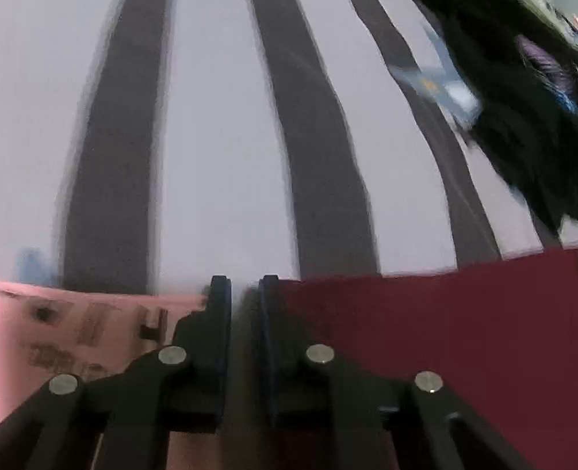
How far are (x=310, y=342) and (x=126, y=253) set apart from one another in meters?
0.08

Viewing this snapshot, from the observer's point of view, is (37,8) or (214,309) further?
(37,8)

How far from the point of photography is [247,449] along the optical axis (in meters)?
0.10

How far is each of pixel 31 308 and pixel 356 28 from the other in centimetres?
28.2

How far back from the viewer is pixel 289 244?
0.478 feet

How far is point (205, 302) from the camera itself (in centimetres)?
12.2

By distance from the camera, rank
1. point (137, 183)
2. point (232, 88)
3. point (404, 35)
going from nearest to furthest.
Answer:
1. point (137, 183)
2. point (232, 88)
3. point (404, 35)

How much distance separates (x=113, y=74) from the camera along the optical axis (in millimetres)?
154

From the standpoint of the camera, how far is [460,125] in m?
0.23

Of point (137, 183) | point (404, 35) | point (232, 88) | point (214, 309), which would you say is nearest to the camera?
point (214, 309)

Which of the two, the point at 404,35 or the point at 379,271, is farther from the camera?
the point at 404,35

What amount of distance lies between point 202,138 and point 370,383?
126 mm

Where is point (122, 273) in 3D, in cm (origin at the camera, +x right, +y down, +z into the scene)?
(-5.9, 1.5, 11.8)

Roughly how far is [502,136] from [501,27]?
0.475ft

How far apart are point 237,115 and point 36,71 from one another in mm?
116

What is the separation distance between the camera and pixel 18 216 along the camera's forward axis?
0.363 ft

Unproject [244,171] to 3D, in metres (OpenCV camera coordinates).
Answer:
(-0.020, -0.028, 0.154)

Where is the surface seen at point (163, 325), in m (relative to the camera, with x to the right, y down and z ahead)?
(-0.041, 0.031, 0.110)

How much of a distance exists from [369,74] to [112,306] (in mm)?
208

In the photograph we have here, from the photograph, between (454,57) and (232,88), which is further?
(454,57)

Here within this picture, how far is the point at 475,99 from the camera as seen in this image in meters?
0.25

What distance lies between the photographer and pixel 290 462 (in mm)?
100

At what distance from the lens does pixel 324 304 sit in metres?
0.14
